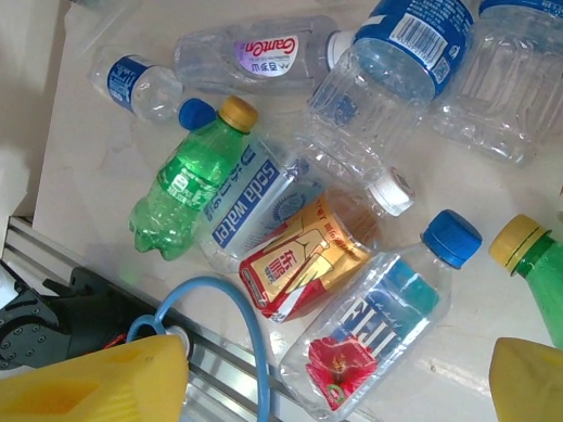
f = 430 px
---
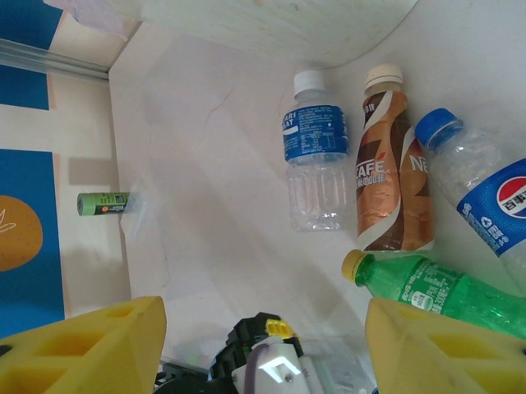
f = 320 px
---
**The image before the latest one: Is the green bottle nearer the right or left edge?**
left

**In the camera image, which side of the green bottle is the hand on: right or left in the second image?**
left

